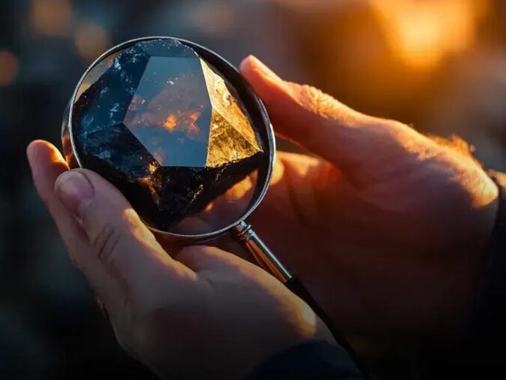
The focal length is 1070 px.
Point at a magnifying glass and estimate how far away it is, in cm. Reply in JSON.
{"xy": [179, 145], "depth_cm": 47.1}
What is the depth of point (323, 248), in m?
0.606
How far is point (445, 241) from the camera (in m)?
0.579
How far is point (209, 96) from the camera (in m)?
0.480
